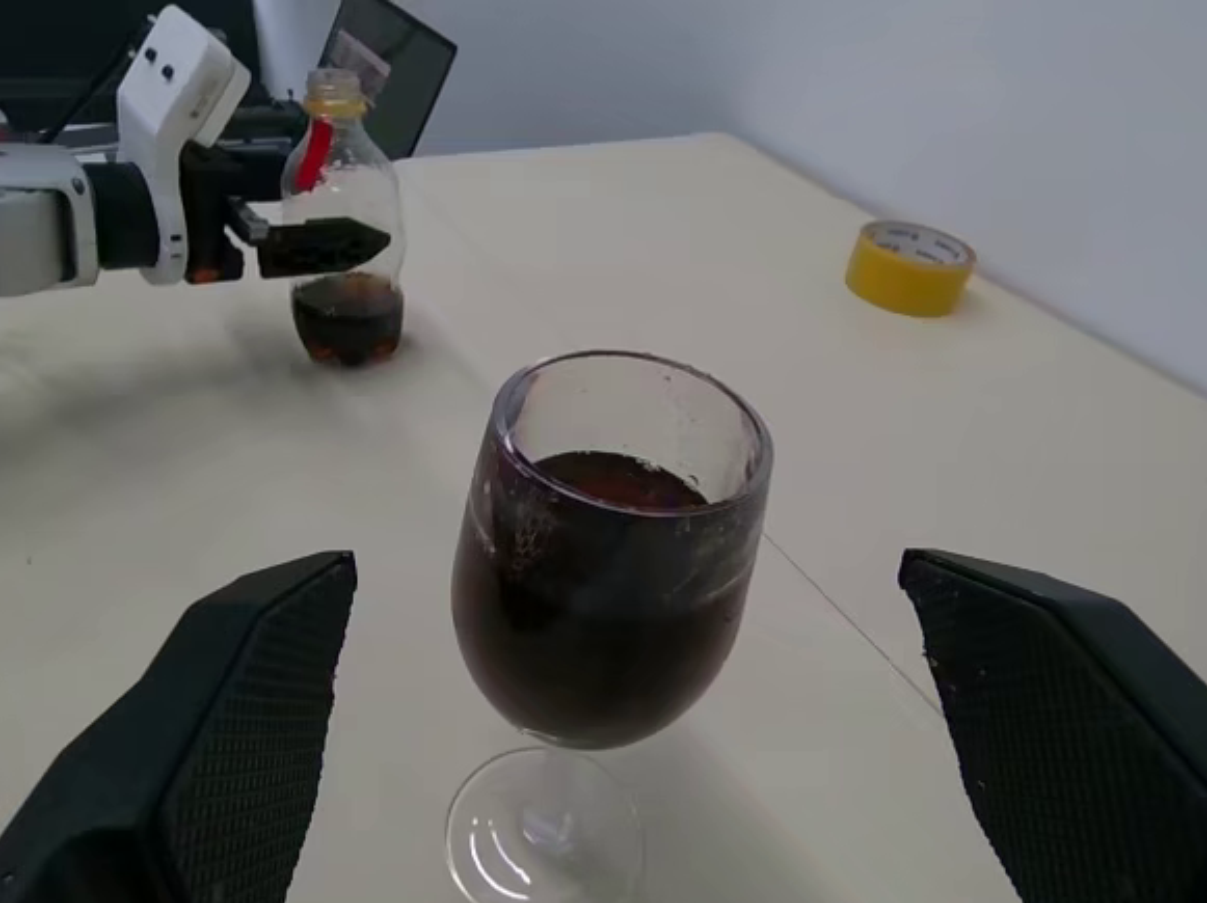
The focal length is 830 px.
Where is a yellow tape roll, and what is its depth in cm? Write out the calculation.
Pixel: (910, 268)
Edge pixels: (855, 251), (963, 287)
Size in pixels = √((963 − 855)² + (287 − 251)²) = 114 px
Physical size ≈ 8.3 cm
Depth = focal length × physical size ÷ size in pixels = 830 × 8.3 ÷ 114 = 60.4 cm
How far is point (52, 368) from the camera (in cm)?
42.6
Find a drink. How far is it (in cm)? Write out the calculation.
Pixel: (345, 312)
Edge pixels: (293, 318), (401, 318)
Size in pixels = 401 − 293 = 108 px
Physical size ≈ 5.9 cm
Depth = focal length × physical size ÷ size in pixels = 830 × 5.9 ÷ 108 = 45.3 cm
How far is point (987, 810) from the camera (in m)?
0.084
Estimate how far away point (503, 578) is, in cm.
17.3
